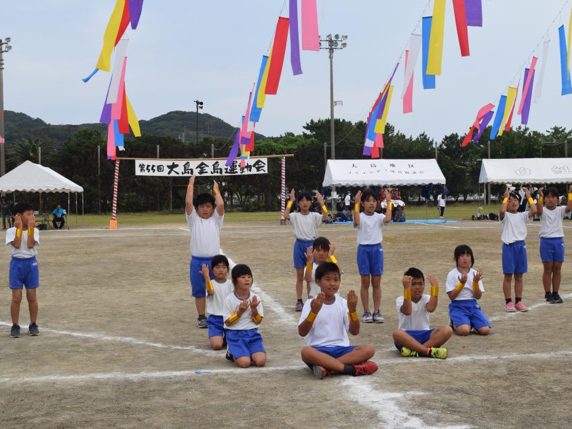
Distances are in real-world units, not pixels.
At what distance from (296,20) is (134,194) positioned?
49569mm

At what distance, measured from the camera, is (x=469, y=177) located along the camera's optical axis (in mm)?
71185

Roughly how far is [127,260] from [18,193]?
1506 inches

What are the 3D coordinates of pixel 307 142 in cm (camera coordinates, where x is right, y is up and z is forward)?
(255, 841, 7480)

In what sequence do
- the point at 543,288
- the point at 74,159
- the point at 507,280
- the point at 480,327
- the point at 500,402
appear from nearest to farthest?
the point at 500,402
the point at 480,327
the point at 507,280
the point at 543,288
the point at 74,159

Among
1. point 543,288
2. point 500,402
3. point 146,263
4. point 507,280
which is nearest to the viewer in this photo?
point 500,402

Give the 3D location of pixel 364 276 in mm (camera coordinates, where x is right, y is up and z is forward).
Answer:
(975, -769, 7912)

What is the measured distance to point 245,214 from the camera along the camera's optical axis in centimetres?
4952

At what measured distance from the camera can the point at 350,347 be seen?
548cm

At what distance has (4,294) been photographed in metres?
10.4

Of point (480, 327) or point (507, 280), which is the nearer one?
point (480, 327)

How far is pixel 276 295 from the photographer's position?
9.95m

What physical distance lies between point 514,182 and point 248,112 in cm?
2196

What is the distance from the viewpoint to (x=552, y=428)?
4009mm

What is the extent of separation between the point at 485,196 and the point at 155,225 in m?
36.4

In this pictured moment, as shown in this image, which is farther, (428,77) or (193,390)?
(428,77)

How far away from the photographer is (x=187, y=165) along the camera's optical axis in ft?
107

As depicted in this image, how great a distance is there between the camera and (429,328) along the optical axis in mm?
6340

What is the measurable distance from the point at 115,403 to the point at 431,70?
26.1ft

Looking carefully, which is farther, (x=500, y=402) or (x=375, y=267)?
(x=375, y=267)

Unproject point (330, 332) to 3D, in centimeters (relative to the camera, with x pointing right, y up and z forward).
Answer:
(39, -101, 550)

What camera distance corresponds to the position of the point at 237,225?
30684 millimetres

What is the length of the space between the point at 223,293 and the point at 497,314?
3745 millimetres
